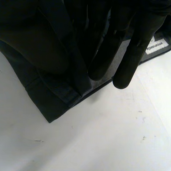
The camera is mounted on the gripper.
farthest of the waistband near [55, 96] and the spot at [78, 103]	The spot at [78, 103].
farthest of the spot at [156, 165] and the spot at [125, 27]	The spot at [156, 165].
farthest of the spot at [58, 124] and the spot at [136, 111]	The spot at [136, 111].
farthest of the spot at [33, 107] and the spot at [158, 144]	The spot at [158, 144].
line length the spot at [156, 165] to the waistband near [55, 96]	16.4 centimeters.
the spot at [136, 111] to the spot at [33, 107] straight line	13.6 centimeters.
